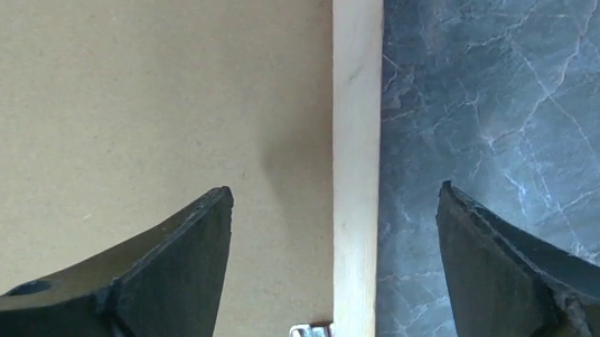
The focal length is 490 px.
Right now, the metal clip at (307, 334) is 76 mm from the gripper tips.
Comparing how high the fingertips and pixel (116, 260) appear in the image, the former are higher.
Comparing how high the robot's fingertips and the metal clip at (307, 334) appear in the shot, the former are higher.
